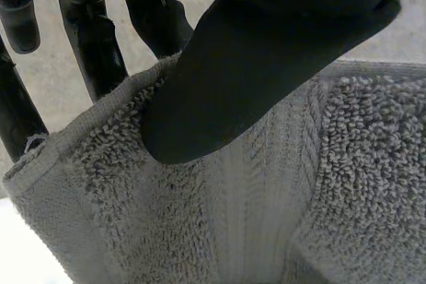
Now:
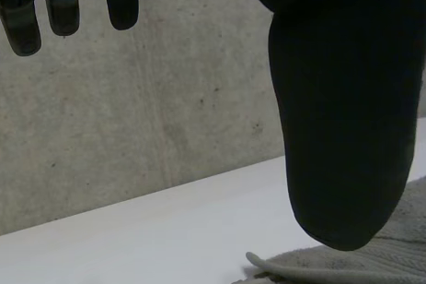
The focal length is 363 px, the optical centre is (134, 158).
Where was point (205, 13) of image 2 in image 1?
out of view
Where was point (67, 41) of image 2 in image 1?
out of view
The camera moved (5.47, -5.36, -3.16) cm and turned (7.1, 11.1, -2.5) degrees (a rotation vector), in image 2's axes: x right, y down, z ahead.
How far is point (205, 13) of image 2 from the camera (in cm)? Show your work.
Same point in image 1: out of view, so can't triangulate
Depth by eye ≈ 70.2 cm
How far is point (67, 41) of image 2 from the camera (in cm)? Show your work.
Same point in image 1: out of view, so can't triangulate
Depth by eye ≈ 64.5 cm
